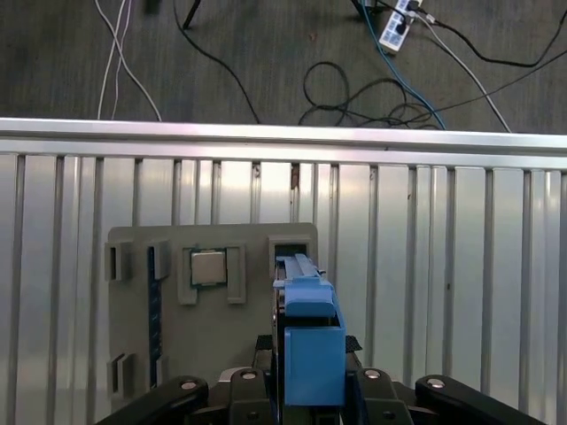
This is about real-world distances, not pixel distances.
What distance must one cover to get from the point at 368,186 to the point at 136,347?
0.28m

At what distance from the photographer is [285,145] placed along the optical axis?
361mm

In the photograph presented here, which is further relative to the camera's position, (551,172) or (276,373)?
(551,172)

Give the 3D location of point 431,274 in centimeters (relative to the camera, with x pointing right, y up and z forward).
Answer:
(15.4, -5.9, 35.9)

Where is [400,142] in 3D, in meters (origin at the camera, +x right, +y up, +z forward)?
(0.122, 0.076, 0.358)

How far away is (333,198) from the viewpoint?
363 mm

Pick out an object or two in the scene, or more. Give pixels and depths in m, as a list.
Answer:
- slatted aluminium table (443, 266): 0.358 m
- flat grey fixture plate (235, 355): 0.344 m
- disk (306, 313): 0.126 m
- small square silver chip (208, 266): 0.337 m

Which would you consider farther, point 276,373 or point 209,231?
point 209,231

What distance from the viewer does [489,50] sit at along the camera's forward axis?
122.9 cm

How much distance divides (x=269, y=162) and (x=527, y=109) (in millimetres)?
1282

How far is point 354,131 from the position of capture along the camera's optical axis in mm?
358

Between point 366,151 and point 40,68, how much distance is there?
1.34 m

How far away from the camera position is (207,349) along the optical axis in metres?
0.34

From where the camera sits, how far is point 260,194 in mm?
358

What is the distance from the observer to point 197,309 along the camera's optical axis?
0.34 m

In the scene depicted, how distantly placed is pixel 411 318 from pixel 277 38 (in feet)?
3.71

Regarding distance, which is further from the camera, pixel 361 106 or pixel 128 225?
pixel 361 106

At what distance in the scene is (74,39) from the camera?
3.982ft
